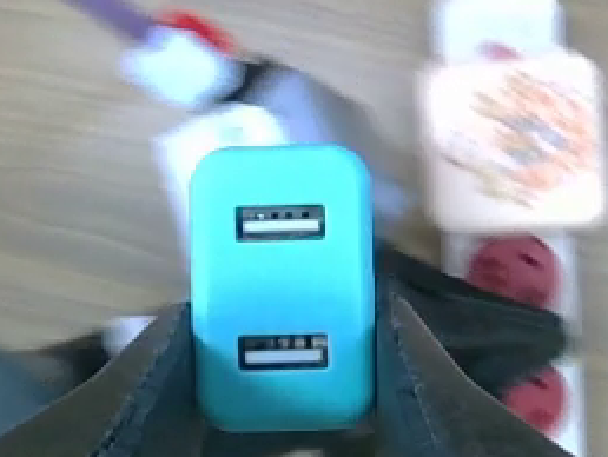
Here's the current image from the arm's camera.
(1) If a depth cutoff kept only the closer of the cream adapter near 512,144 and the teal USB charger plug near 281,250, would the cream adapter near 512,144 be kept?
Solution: No.
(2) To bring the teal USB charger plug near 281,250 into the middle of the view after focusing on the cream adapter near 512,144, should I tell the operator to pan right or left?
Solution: Left.
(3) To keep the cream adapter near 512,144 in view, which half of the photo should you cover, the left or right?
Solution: Left.
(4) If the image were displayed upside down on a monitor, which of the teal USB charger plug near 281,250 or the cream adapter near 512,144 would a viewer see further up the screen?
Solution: The teal USB charger plug.
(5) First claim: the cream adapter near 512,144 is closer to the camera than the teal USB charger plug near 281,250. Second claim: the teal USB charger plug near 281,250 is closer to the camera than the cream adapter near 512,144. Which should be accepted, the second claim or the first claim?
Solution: The second claim.
